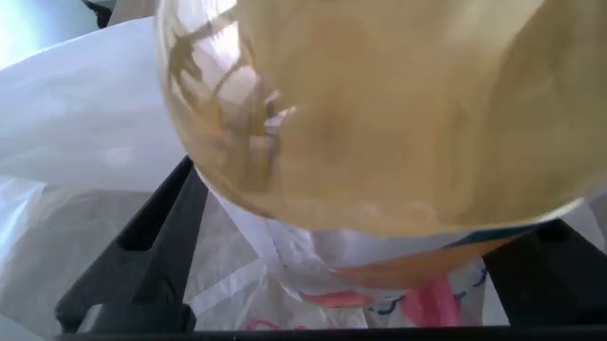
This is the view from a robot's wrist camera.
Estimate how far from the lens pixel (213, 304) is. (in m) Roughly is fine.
~0.16 m
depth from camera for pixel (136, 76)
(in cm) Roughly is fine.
~15 cm
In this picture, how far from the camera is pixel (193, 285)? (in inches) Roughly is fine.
~6 in
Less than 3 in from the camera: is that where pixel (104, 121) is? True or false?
False
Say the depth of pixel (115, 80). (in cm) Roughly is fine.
~15 cm
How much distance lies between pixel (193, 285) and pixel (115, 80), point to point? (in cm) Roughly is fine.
~11 cm
